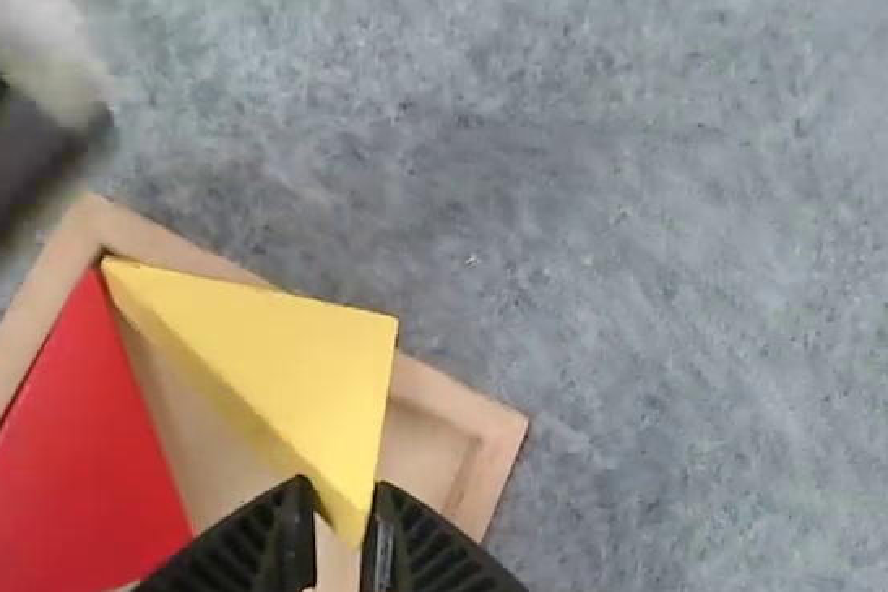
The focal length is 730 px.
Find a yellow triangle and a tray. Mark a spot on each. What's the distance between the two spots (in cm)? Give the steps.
Yellow triangle: at (276, 362), depth ≈ 14.0 cm
Tray: at (479, 443), depth ≈ 18.5 cm
Difference in the image plane ≈ 4.8 cm
Depth difference = 18.5 − 14.0 = 4.5 cm
Straight-line distance = √(difference in the image plane² + depth difference²) = √(4.8² + 4.5²) = 6.6 cm
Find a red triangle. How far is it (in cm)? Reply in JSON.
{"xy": [49, 467], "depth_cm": 15.6}
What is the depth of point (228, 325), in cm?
14.7
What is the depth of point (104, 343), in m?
0.161
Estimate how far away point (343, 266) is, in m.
0.186
